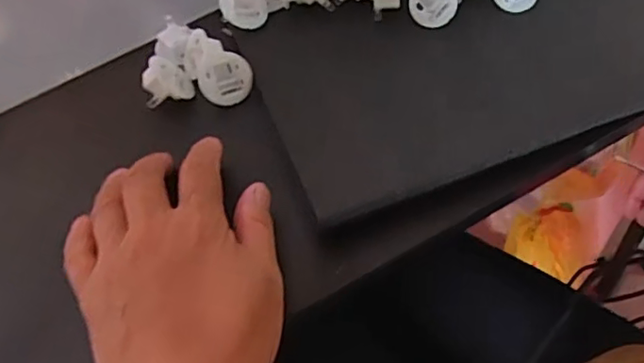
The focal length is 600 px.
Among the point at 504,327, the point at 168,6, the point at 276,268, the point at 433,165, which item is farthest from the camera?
the point at 504,327

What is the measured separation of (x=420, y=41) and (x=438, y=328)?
265 mm

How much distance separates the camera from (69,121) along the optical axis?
16.36 inches

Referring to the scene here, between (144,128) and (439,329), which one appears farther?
(439,329)

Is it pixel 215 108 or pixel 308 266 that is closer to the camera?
pixel 308 266

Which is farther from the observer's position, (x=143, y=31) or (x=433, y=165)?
(x=143, y=31)

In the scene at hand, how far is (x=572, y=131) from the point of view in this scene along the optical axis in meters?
0.350

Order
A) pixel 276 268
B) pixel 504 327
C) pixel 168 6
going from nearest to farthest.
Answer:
pixel 276 268, pixel 168 6, pixel 504 327

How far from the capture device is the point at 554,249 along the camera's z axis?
0.904 meters

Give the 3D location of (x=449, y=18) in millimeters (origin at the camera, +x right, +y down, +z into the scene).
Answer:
(92, -117, 419)

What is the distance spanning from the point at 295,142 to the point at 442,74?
10.5cm

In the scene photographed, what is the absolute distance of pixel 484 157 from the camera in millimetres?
342

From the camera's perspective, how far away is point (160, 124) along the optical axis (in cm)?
40.6

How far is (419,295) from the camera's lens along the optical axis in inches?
21.07

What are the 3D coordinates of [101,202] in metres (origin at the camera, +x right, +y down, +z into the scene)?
(-0.110, 0.010, 0.332)

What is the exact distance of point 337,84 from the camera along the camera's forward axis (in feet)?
1.315

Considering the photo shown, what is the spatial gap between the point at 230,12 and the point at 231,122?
8.2cm

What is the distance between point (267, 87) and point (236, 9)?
6.4cm

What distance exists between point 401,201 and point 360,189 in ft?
0.078

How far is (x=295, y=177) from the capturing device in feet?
1.156

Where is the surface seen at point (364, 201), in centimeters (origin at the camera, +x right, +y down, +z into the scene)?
(2.5, 1.1, 33.3)

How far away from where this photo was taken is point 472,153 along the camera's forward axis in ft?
1.126

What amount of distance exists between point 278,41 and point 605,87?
228 millimetres
